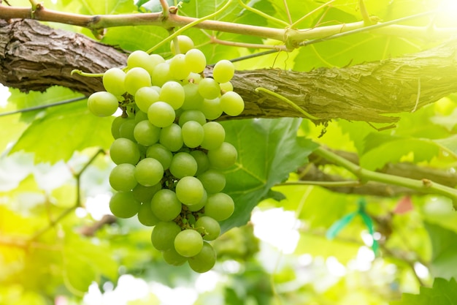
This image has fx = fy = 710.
For the green grape at pixel (166, 205), the width is 0.02 metres.
The scene depth at the bunch of green grapes is 0.49 metres.
In real life, the green twig at pixel (287, 102) is about 0.05 metres long.
Measured point to point, the green twig at pixel (287, 102) and the green grape at pixel (166, 205) are 0.14 metres apart.
Based on the photo, the length of the bunch of green grapes is estimated at 0.15 metres.
Of the green grape at pixel (166, 205) and the green twig at pixel (287, 102), the one with the larger depth is the green twig.
